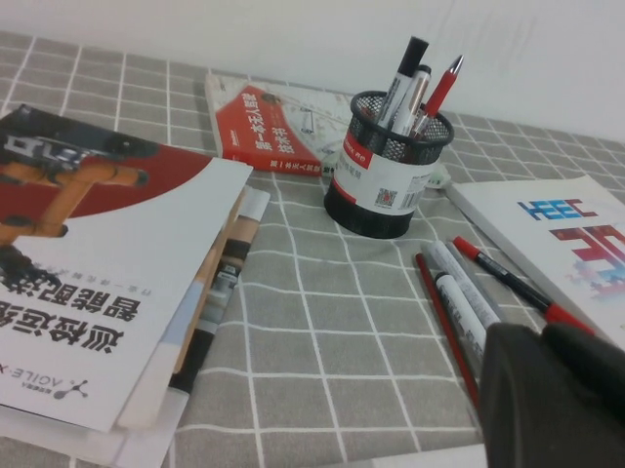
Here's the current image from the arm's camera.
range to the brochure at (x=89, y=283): 15 in
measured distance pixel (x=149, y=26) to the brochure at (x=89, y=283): 17 in
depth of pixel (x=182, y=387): 13 in
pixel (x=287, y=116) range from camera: 25 in
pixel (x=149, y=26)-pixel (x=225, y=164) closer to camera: pixel (x=225, y=164)
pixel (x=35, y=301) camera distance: 14 in
